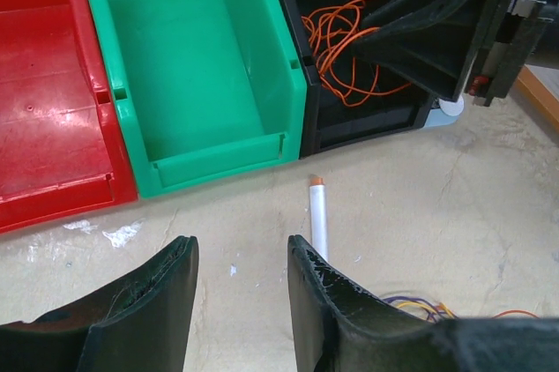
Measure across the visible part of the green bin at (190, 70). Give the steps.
True size ≈ 11.9 cm
Edges: (110, 82), (291, 37)
Size in the image = √((291 − 110)² + (82 − 37)²) = 187 px
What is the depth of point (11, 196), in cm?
22.5
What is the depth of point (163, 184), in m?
0.26
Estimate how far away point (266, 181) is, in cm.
31.6
